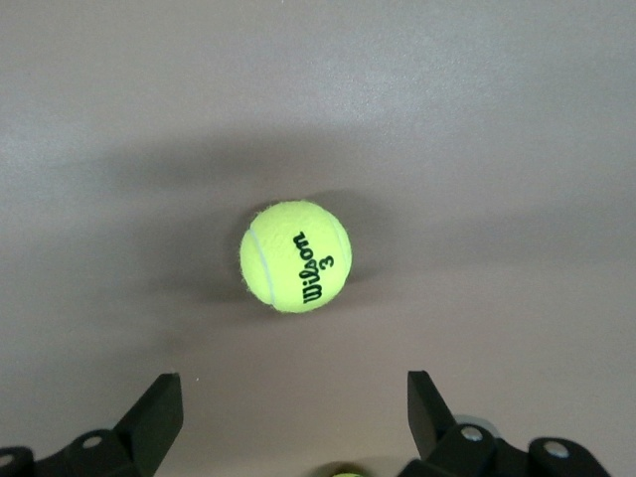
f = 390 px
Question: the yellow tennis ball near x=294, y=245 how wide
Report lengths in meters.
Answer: 0.064 m or so.

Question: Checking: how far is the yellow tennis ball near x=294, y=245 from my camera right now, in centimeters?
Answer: The yellow tennis ball near x=294, y=245 sits about 20.8 cm away.

